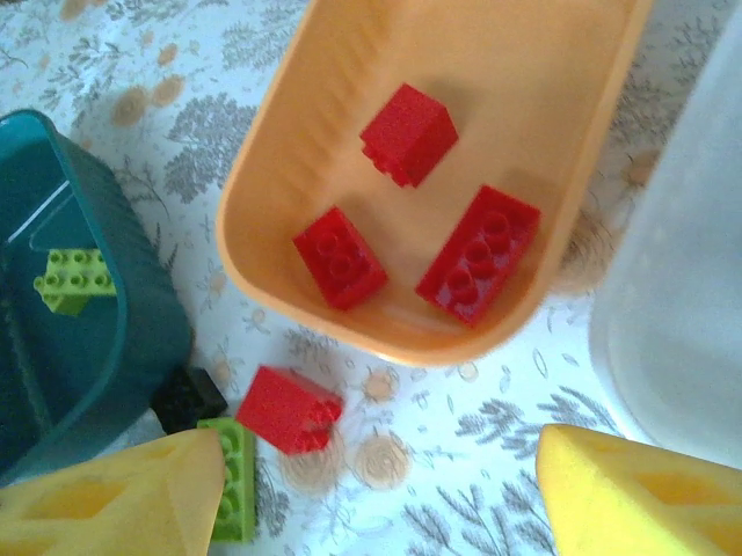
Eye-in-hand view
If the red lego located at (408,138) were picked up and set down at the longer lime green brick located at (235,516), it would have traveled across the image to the left.
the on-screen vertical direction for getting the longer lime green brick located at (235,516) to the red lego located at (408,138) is up
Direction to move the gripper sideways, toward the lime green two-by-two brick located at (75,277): left.
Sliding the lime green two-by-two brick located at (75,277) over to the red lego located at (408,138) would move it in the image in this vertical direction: up.
